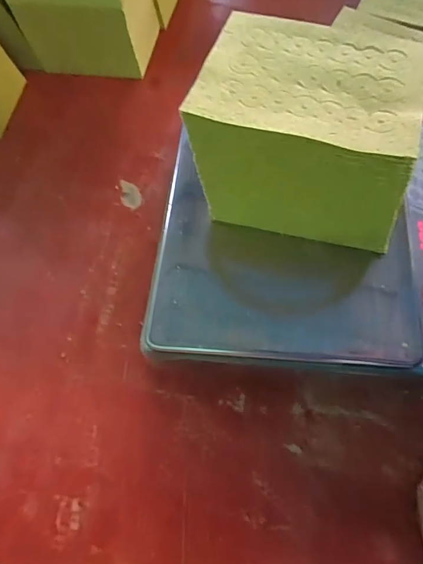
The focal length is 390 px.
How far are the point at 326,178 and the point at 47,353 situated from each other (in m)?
0.35

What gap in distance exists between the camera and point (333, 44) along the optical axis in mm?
281

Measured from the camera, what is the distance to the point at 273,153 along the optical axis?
0.880 feet

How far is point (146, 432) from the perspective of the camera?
405 mm

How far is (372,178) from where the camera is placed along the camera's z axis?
0.836ft

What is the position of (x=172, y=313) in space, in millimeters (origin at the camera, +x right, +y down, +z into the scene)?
(-33, 26, 336)

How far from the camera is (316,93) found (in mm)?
265

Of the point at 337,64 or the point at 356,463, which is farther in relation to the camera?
the point at 356,463

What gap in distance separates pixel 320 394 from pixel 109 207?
339 millimetres

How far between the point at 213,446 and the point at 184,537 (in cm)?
7.8

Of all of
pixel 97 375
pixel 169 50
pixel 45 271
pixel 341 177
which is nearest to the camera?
pixel 341 177

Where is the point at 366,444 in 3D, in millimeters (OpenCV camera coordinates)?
(152, 158, 375)

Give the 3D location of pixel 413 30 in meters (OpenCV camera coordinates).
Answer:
(0.289, -0.361, 0.511)

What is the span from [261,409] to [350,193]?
235 mm

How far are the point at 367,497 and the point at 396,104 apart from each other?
343mm

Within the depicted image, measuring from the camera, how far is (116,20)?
498mm

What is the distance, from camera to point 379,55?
0.27m

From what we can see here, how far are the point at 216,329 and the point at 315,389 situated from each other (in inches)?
5.54

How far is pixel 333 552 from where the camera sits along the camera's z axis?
0.35 metres

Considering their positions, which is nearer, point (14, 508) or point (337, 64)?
point (337, 64)

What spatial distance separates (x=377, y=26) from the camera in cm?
51.8

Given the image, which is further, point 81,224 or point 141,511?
point 81,224

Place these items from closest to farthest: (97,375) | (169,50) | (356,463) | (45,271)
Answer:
(356,463) < (97,375) < (45,271) < (169,50)
